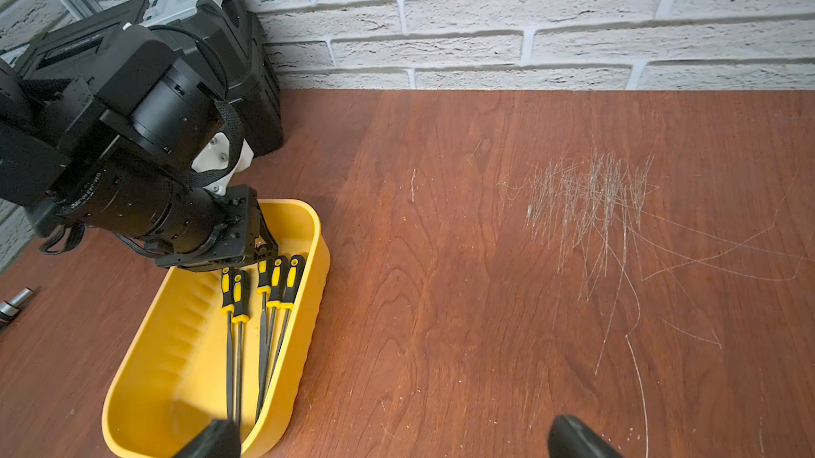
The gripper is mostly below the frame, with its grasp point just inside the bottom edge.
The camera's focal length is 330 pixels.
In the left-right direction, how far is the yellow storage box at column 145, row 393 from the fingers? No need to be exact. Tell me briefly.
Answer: Estimate: 25 cm to the left.
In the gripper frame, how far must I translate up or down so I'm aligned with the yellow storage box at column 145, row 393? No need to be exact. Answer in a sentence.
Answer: It's 17 cm down in the gripper's frame.
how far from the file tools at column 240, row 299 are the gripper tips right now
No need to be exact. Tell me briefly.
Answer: About 33 cm.
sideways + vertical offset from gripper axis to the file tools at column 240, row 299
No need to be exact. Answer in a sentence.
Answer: The gripper should go 18 cm to the left and 12 cm down.
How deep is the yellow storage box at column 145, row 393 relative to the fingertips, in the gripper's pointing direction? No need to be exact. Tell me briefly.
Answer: 16 cm or so.
